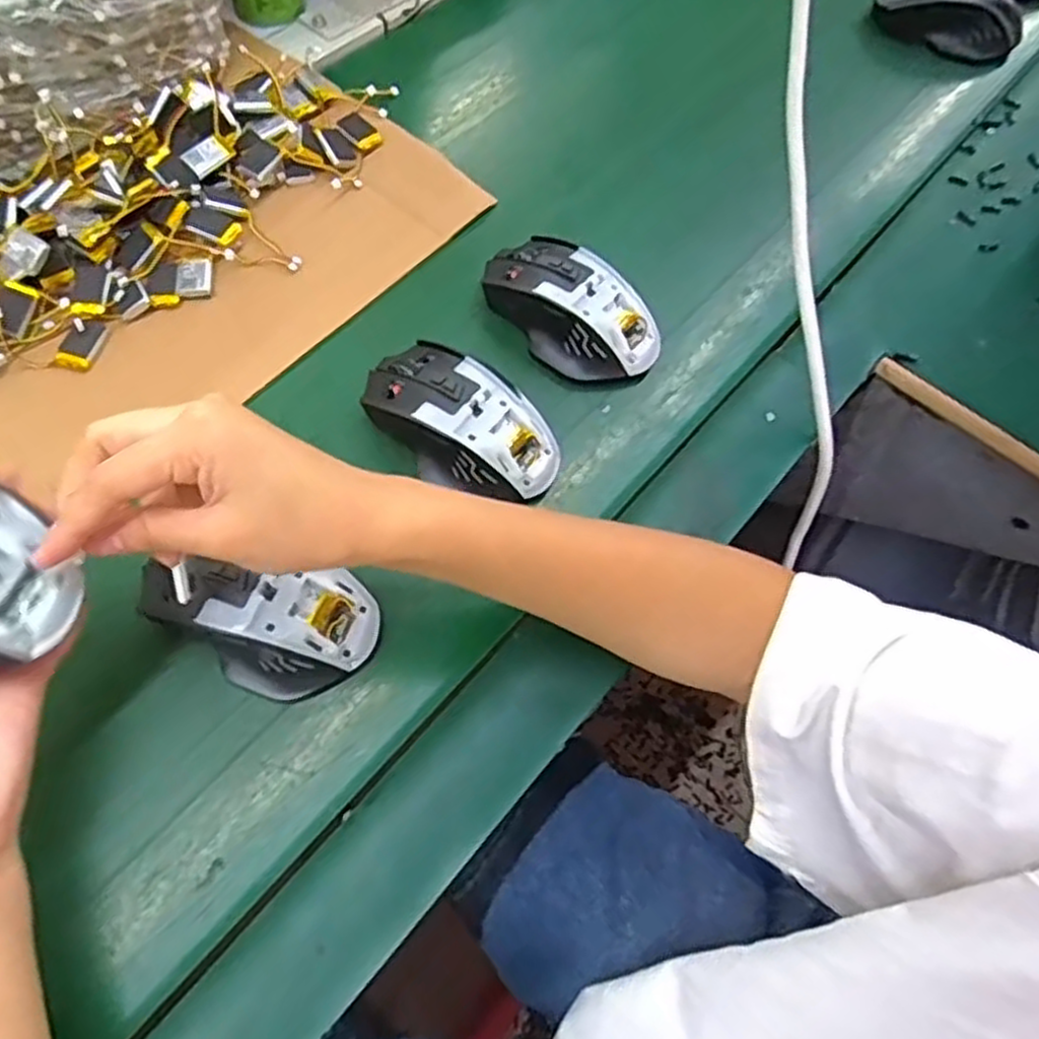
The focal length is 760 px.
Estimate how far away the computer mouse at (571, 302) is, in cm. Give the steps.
Edges: (517, 245), (637, 380)
Actual span ≈ 11.0 cm
Span in the image = sqrt((637 - 517)^2 + (380 - 245)^2) = 181 px
Distance from the camera = focal length * actual span / span in the image = 760 * 11.0 / 181 = 46.2 cm
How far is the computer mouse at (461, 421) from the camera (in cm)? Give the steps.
Edges: (381, 360), (543, 497)
Actual span ≈ 11.7 cm
Span in the image = sqrt((543 - 381)^2 + (497 - 360)^2) = 212 px
Distance from the camera = focal length * actual span / span in the image = 760 * 11.7 / 212 = 41.9 cm
